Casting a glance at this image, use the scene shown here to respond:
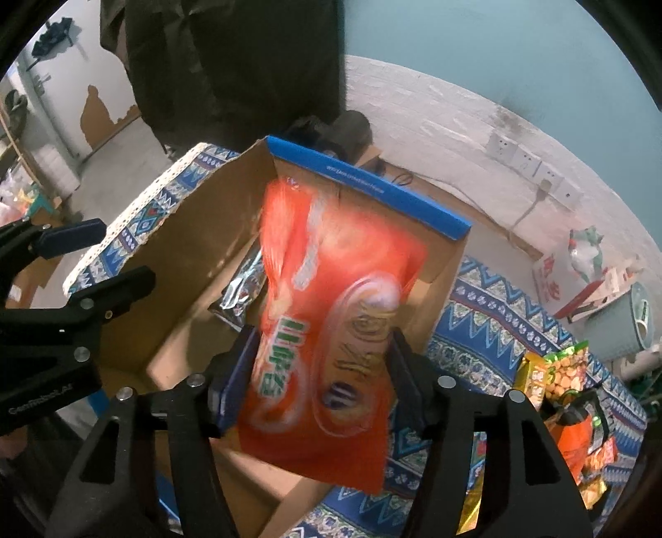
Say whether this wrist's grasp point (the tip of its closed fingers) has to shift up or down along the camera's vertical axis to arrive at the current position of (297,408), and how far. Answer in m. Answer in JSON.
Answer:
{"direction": "down", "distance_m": 0.026}

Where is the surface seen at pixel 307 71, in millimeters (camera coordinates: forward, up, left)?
(555, 543, 38)

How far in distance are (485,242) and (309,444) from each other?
0.861 metres

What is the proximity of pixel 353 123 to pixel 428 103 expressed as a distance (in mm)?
252

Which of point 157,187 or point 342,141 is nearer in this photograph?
point 157,187

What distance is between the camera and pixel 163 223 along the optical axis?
7.72 inches

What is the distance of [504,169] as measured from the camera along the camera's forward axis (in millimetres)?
578

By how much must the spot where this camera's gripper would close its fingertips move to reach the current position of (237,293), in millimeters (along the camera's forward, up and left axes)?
(123, 10, 87)

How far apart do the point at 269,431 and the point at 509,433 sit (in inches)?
3.78

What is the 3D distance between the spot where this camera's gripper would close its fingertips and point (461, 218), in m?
0.143

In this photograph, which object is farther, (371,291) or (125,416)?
(371,291)

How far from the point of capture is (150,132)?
50.67 inches

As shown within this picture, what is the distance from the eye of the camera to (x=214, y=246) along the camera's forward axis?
0.882 feet

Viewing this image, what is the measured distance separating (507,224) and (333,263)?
87.7 centimetres

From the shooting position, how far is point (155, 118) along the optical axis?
20.04 inches

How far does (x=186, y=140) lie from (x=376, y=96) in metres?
0.598

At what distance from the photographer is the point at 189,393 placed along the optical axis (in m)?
0.063

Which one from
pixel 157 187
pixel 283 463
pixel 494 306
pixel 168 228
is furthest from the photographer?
pixel 157 187

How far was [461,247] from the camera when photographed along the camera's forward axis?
0.177m

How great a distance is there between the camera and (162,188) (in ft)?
1.249

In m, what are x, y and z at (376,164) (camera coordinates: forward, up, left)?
(0.859, 0.373, -0.202)

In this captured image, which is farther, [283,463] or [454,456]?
[283,463]

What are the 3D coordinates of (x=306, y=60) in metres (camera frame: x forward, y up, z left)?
(0.523, 0.561, 0.038)

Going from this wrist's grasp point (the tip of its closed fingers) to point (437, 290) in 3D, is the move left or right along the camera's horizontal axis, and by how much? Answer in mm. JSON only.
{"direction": "right", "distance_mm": 98}

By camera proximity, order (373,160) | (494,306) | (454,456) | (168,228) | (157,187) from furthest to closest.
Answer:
(373,160) → (157,187) → (494,306) → (168,228) → (454,456)

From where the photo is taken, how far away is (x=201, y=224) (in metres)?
0.237
